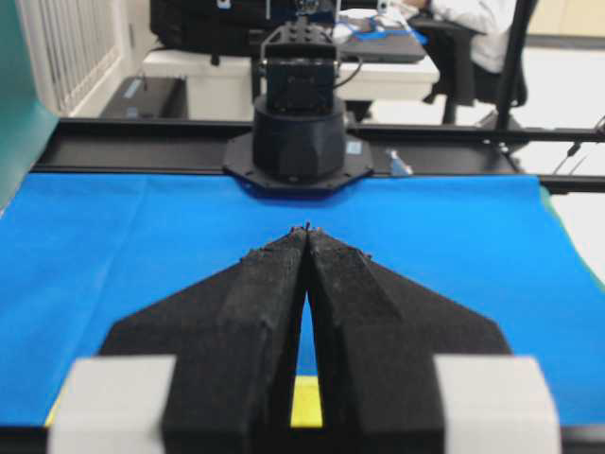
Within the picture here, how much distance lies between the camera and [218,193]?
0.797 m

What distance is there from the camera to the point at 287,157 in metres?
0.771

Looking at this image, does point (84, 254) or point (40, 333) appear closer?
point (40, 333)

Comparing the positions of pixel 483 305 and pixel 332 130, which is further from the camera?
pixel 332 130

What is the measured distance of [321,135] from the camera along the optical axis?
0.761 m

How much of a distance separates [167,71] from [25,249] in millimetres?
1109

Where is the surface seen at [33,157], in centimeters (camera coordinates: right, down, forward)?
(-37.0, -9.4, 86.0)

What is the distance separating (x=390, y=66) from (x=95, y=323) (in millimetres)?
1143

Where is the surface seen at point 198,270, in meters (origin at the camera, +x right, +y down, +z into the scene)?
(-0.101, 0.051, 0.648)

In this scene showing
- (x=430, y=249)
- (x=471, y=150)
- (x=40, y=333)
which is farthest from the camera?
(x=471, y=150)

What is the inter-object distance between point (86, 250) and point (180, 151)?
0.270 metres

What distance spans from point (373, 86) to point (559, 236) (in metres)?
0.899

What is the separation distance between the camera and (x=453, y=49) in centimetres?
188.0

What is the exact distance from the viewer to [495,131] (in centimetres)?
94.0

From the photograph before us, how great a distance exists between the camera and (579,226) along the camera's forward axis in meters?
0.729

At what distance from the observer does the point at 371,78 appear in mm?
1494

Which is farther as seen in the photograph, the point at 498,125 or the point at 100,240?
the point at 498,125

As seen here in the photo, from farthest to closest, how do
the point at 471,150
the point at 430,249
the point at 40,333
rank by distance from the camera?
the point at 471,150 > the point at 430,249 > the point at 40,333

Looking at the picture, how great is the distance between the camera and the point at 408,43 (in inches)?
61.78

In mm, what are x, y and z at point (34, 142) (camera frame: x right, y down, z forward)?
(-372, -117, 868)

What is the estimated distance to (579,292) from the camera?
604 mm

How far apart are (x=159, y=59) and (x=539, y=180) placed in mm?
1232

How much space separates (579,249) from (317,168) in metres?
0.323
